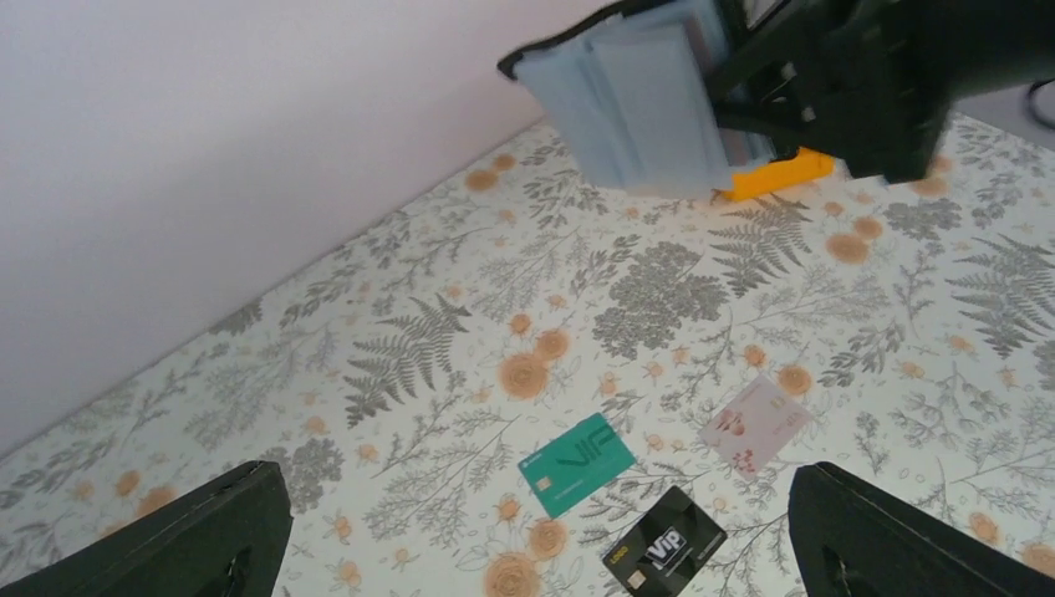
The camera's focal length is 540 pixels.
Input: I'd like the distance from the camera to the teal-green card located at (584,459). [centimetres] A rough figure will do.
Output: Somewhere near 45 centimetres.
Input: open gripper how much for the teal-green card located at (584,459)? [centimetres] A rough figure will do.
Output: Close to 5 centimetres.
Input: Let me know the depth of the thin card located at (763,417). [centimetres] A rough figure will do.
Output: Around 46 centimetres.
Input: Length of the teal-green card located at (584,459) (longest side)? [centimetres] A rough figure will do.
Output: It comes to about 8 centimetres.
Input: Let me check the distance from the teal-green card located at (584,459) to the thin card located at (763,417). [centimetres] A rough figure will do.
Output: It comes to 16 centimetres.
